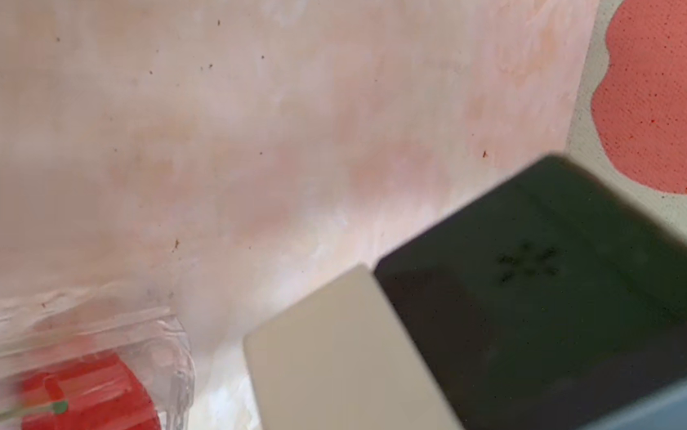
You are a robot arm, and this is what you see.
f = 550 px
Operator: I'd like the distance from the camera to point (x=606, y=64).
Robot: 61.9 cm
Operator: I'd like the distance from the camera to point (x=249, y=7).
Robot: 19.4 cm
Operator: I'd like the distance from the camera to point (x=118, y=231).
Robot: 16.0 cm
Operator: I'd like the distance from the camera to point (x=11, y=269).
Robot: 13.0 cm
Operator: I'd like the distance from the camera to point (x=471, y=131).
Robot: 38.2 cm
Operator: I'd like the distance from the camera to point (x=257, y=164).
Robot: 21.3 cm
